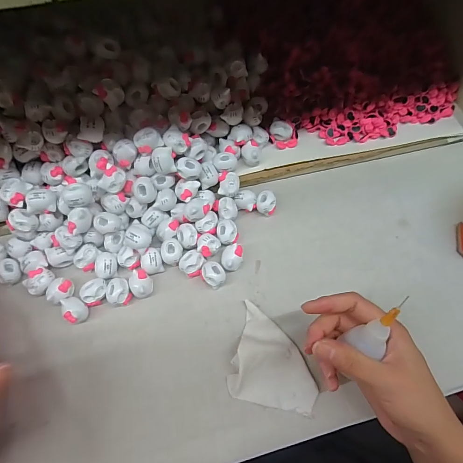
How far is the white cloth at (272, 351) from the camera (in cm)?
28.1
